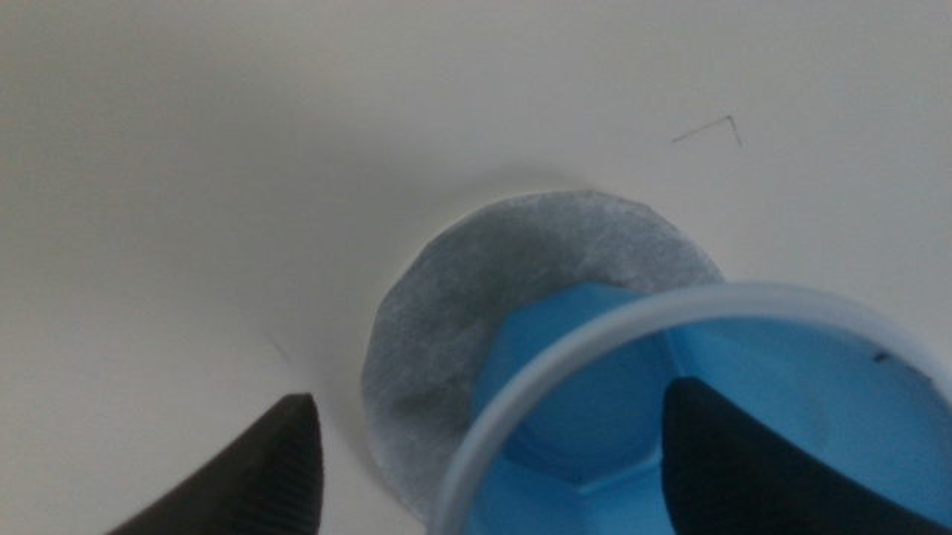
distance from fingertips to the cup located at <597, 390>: 4.4 centimeters
